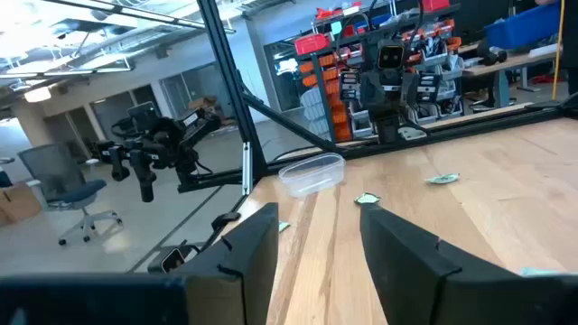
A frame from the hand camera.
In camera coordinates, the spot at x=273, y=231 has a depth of 0.09 m.
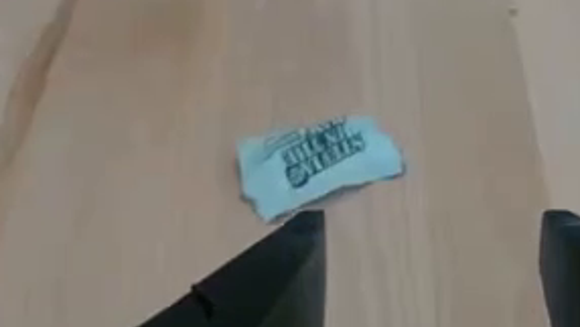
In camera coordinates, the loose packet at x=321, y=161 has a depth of 0.23 m.
